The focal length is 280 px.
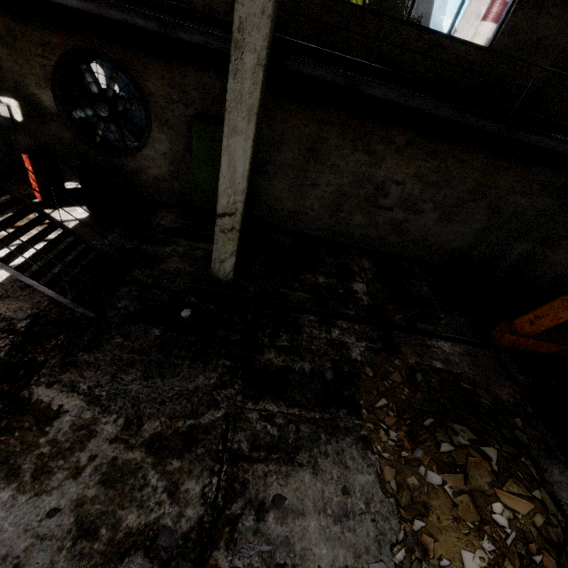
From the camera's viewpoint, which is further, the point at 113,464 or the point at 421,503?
the point at 421,503

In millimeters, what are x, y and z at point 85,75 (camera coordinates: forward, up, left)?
(6359, 4660, 4442)

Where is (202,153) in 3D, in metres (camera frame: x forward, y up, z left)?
(6.80, 3.13, 1.94)

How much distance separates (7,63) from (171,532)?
9519mm

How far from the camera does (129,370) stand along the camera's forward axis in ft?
13.6

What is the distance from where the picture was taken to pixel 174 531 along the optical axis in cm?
297

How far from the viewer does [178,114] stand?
22.2 feet

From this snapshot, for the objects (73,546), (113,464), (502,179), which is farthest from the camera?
(502,179)

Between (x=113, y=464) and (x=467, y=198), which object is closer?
(x=113, y=464)

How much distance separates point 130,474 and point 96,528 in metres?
0.50

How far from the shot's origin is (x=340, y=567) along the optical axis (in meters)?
3.05

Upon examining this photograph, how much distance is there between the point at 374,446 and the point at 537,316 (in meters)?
4.47

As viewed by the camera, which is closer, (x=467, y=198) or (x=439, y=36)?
(x=439, y=36)

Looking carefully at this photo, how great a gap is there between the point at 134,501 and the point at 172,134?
734cm

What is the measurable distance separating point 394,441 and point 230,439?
242 centimetres

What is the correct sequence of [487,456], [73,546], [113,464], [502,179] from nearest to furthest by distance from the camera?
[73,546], [113,464], [487,456], [502,179]

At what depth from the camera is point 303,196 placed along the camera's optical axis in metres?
7.91

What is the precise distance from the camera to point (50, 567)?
8.52 feet

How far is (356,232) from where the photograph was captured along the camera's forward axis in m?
8.55

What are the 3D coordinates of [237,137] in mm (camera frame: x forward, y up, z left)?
(4293, 2220, 704)

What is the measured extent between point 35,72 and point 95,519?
28.6 ft

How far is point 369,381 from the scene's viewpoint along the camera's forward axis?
5.00 m

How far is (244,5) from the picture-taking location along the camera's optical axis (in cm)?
339
